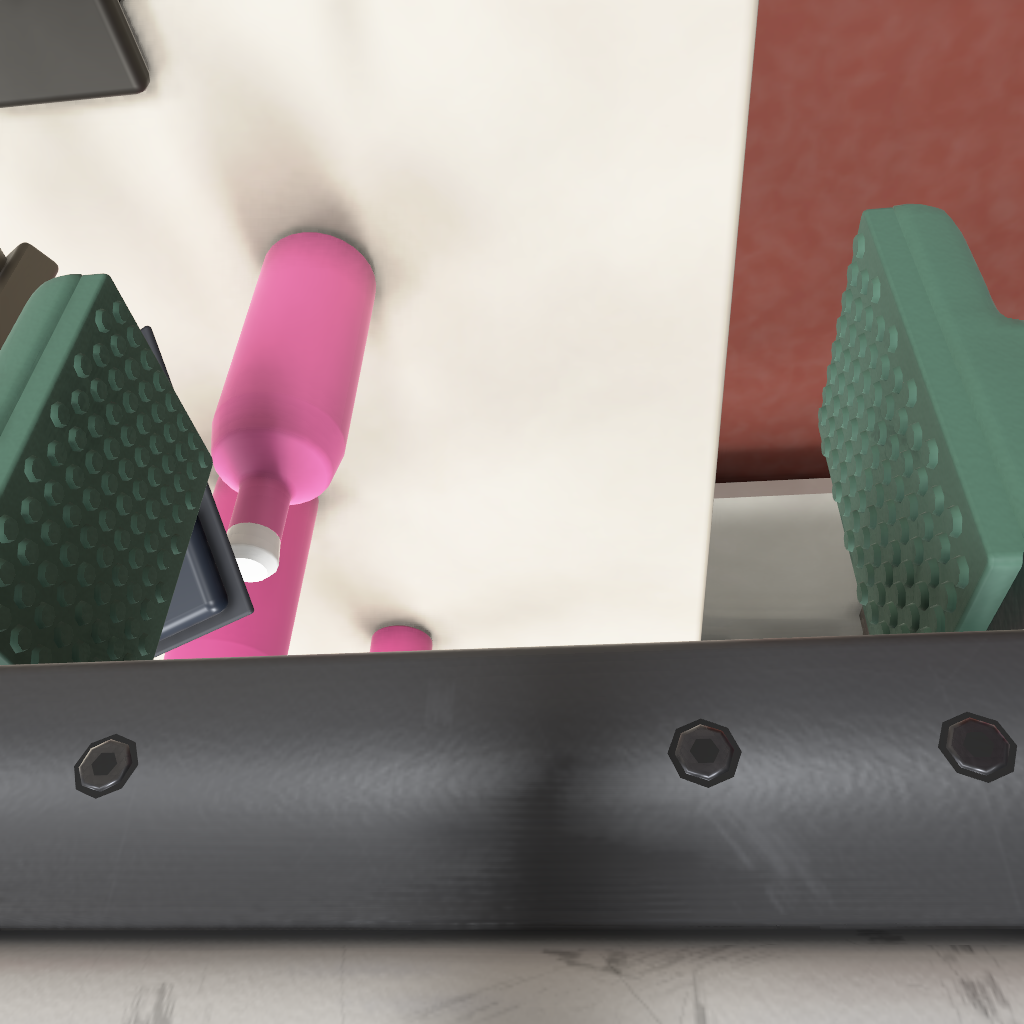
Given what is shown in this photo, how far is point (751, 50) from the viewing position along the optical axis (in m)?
0.537

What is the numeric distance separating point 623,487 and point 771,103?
0.822 metres

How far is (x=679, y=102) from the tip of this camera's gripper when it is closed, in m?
0.498

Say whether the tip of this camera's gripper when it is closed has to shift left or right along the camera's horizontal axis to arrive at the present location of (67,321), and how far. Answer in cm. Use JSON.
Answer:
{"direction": "left", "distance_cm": 5.2}

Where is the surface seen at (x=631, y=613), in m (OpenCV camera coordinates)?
(0.134, 0.114, 1.024)

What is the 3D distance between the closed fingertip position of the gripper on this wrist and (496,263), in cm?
55.1

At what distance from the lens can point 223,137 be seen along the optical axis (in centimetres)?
58.7

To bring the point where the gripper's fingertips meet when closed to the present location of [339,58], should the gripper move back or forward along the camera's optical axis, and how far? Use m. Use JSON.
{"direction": "forward", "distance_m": 0.416}

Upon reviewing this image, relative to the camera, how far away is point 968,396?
0.291 feet

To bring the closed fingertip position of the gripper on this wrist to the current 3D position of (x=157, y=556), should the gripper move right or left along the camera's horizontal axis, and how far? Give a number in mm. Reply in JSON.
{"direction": "left", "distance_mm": 47}

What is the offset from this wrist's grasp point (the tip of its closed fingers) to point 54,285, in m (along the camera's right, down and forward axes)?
(-0.056, -0.007, -0.012)

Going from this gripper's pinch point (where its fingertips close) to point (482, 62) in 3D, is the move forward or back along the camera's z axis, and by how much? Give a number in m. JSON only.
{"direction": "forward", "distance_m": 0.415}

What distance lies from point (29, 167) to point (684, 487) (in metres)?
0.575

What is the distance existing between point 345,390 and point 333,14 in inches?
8.48

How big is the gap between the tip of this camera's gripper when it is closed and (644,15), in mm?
476

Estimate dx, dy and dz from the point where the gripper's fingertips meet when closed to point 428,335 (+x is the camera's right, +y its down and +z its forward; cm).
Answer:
(-6.2, -11.5, 58.3)

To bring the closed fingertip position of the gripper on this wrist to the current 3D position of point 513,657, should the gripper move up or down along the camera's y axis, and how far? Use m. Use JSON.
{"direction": "down", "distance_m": 0.033}

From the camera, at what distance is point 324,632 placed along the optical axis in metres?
1.079

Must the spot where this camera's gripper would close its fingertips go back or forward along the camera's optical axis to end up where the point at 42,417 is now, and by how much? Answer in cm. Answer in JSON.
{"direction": "back", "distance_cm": 2.5}

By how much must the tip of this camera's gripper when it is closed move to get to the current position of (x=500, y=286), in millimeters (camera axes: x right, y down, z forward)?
(-5, -143, 544)
